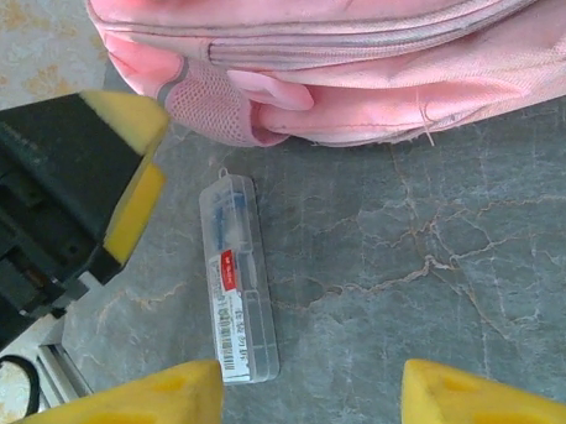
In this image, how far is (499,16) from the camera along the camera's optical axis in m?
0.141

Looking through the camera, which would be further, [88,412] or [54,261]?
[54,261]

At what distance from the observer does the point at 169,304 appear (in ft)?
1.267

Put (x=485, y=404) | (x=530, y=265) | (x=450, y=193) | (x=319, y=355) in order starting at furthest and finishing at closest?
1. (x=319, y=355)
2. (x=450, y=193)
3. (x=530, y=265)
4. (x=485, y=404)

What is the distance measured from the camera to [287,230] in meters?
0.283

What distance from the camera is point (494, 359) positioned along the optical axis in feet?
0.604

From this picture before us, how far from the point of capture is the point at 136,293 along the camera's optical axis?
433mm

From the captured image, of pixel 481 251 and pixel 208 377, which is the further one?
pixel 481 251

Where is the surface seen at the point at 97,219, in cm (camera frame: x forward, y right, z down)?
(18.7, -7.0, 0.3)

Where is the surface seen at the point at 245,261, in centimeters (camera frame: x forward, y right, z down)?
(29.1, -2.2, 2.9)

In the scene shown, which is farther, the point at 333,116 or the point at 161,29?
the point at 161,29

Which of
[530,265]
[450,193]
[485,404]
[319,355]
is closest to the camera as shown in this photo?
[485,404]

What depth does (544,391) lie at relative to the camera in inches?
6.67

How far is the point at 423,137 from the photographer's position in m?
0.216

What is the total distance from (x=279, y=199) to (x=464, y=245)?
0.123 meters

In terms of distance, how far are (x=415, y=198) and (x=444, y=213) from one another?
0.016 meters

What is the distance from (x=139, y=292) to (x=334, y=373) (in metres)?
0.236

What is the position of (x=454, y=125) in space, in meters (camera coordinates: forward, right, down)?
(0.193, 0.070, -0.035)

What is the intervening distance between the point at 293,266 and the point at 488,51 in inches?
6.49

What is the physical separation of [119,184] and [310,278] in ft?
0.386

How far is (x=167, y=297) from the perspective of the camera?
1.281ft

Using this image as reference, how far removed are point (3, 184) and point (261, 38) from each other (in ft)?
0.382

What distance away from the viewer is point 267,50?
0.662 ft
